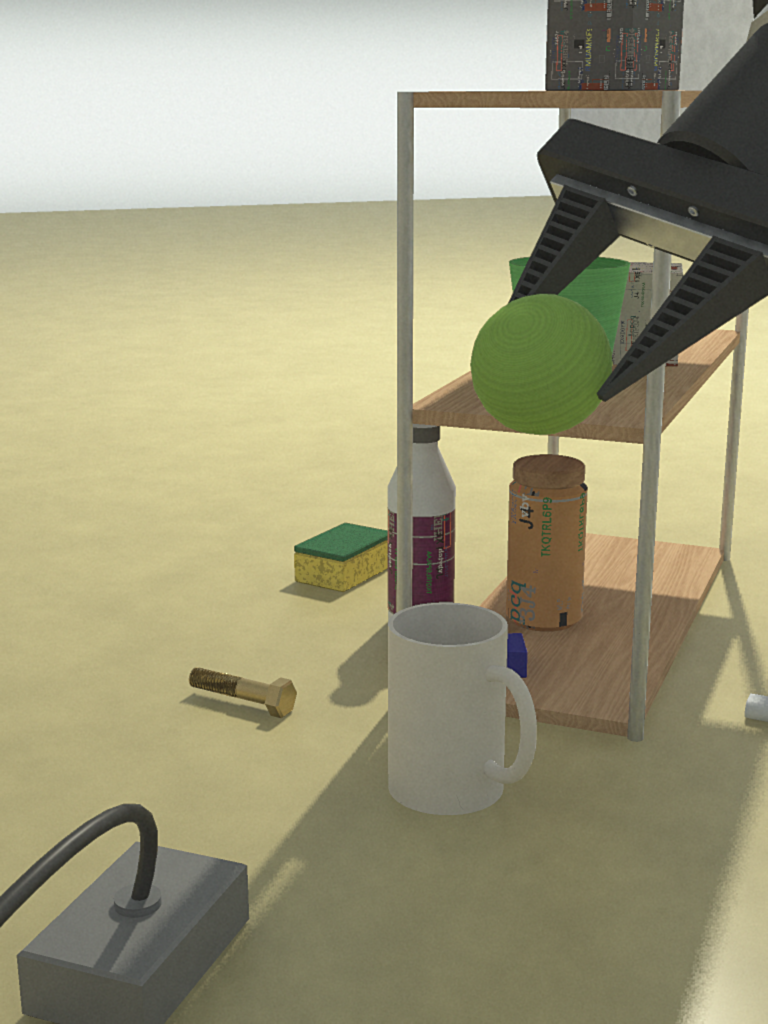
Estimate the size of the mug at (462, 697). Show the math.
Physical size ≈ 13.5 cm
Edge pixels: (462, 603), (462, 813)
Apparent size = 813 - 603 = 210 px
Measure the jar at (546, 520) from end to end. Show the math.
Physical size ≈ 14.5 cm
Edge pixels: (543, 631), (549, 454)
Apparent size = sqrt((549 - 543)^2 + (631 - 454)^2) = 177 px
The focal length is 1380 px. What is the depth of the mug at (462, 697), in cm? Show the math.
Depth = focal length * physical size / apparent size = 1380 * 13.5 / 210 = 88.7 cm
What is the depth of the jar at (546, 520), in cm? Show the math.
Depth = focal length * physical size / apparent size = 1380 * 14.5 / 177 = 113.1 cm
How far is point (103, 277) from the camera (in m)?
3.370
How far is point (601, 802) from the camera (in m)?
0.883
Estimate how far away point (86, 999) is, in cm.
66.1
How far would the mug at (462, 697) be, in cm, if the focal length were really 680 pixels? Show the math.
Depth = focal length * physical size / apparent size = 680 * 13.5 / 210 = 43.7 cm
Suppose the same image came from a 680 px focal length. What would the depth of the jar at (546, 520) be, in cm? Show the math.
Depth = focal length * physical size / apparent size = 680 * 14.5 / 177 = 55.7 cm
